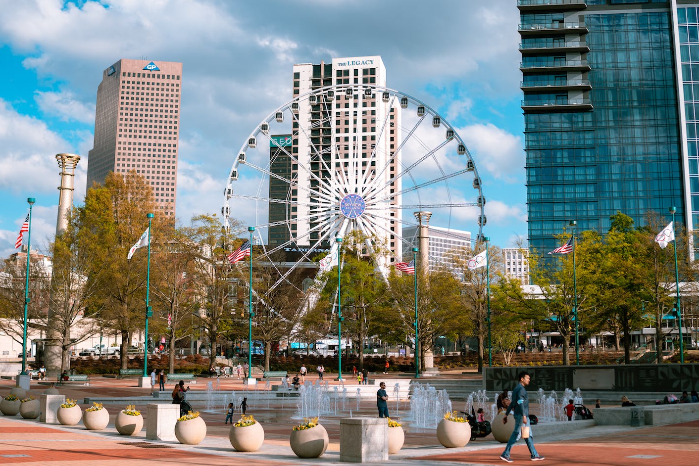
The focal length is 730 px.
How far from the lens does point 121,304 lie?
52808 mm

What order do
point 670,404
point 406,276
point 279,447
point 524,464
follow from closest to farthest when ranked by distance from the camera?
point 524,464 → point 279,447 → point 670,404 → point 406,276

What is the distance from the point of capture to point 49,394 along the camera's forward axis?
1024 inches

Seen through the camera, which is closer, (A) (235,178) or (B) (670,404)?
(B) (670,404)

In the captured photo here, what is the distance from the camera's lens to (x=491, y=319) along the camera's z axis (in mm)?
60619

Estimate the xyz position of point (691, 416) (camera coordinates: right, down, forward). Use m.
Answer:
(11.70, 6.30, 24.96)

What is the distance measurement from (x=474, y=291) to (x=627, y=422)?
38.9m

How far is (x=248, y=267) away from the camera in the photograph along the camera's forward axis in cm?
5887

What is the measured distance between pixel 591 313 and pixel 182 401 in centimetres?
4046

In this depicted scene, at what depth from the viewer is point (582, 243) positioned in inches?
2365

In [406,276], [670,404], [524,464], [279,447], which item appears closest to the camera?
[524,464]

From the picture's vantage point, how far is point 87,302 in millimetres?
52121

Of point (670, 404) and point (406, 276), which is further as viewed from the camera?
point (406, 276)

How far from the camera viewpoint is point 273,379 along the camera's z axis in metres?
53.4

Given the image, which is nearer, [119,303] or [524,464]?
[524,464]

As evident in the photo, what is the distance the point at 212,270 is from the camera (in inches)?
2294

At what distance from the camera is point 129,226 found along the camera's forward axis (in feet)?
185

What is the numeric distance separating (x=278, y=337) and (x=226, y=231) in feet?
33.1

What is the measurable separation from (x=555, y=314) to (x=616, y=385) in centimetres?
1832

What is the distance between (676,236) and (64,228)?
51.9 m

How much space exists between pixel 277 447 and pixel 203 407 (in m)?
18.2

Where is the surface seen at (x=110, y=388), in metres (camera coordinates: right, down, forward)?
(-13.64, 8.89, 42.13)

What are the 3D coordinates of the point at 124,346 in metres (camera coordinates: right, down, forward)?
(-16.48, 8.29, 53.98)
